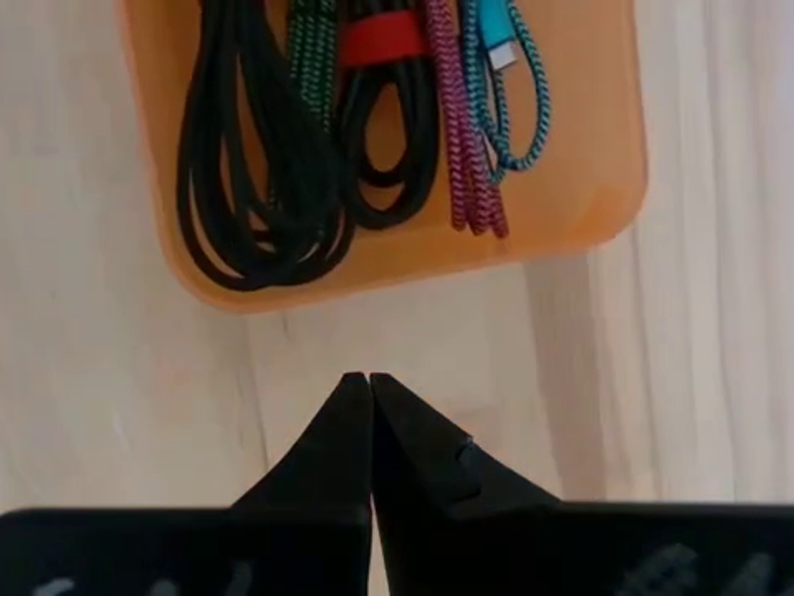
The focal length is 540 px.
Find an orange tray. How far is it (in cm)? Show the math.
Location: (589, 182)
Endpoints: (153, 156), (645, 156)
Size in the image = 645 - 153 = 492 px
True size ≈ 19.1 cm
Depth = focal length * true size / size in the image = 540 * 19.1 / 492 = 21.0 cm
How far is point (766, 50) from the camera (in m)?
0.220
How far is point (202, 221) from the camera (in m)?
0.148
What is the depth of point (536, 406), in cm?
21.9
